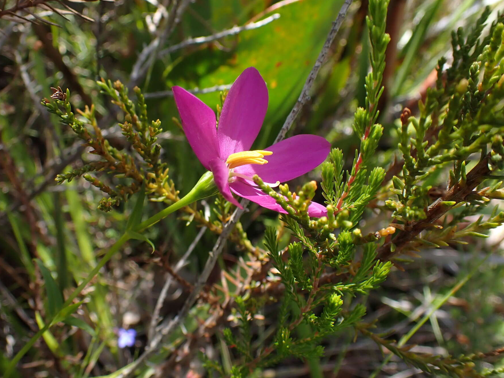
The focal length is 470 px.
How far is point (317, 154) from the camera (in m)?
0.090
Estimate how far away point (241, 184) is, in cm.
9.1
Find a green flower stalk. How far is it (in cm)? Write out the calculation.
Pixel: (186, 200)
Edges: (136, 230), (213, 181)
Size in the image = √((213 − 136)² + (230 − 181)²) = 91 px
Physical size ≈ 1.6 cm
Depth = focal length × physical size / size in the image = 470 × 1.6 / 91 = 8.3 cm
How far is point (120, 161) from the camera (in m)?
0.089
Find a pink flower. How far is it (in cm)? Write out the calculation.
Pixel: (241, 139)
Edges: (173, 87), (325, 211)
Size in the image = √((325 − 173)² + (211 − 87)²) = 196 px
Physical size ≈ 3.8 cm
Depth = focal length × physical size / size in the image = 470 × 3.8 / 196 = 9.1 cm
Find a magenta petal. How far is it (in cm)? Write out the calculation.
Pixel: (290, 159)
Edges: (236, 172), (328, 143)
Size in the image = √((328 − 236)² + (172 − 143)²) = 96 px
Physical size ≈ 1.9 cm
Depth = focal length × physical size / size in the image = 470 × 1.9 / 96 = 9.3 cm
